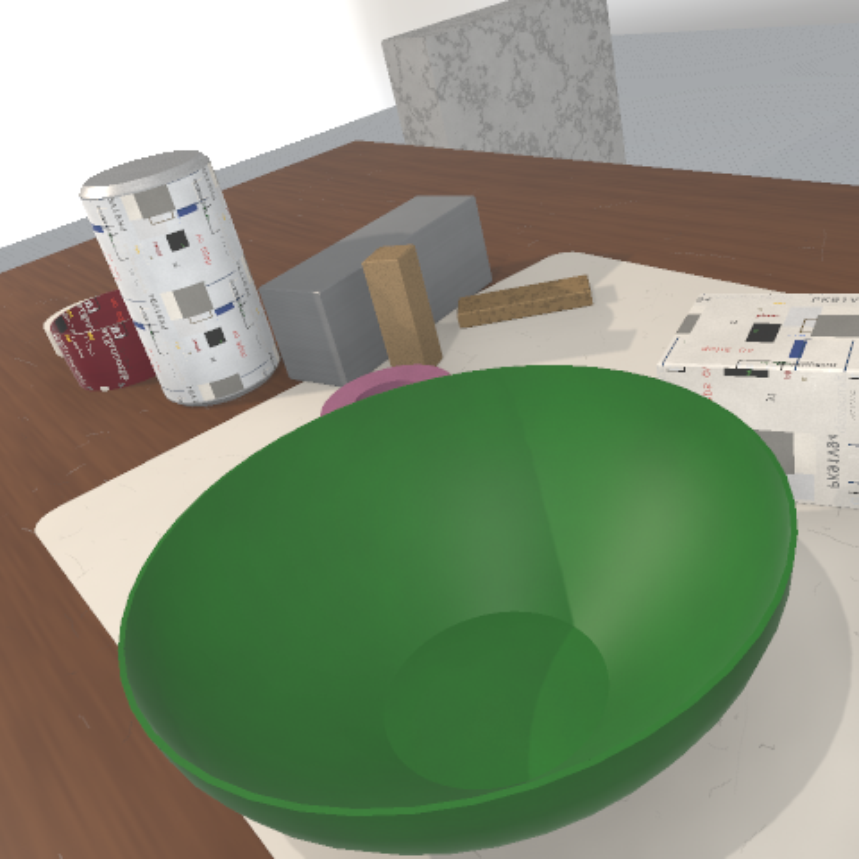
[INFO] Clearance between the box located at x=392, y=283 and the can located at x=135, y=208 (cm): 7.6
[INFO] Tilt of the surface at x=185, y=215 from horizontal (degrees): 90
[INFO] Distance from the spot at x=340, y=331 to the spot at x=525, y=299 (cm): 10.6
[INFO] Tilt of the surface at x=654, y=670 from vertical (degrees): 53
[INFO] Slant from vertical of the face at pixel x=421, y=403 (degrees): 10
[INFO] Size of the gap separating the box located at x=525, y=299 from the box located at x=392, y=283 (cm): 3.5
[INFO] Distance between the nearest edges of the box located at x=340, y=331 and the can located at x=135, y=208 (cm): 1.2
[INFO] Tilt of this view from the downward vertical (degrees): 61
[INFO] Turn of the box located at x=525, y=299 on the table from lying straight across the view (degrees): 4
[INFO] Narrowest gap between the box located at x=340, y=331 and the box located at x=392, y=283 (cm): 1.3
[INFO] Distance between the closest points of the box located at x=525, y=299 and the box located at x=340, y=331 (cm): 0.6
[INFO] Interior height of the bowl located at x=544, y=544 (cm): 6.3
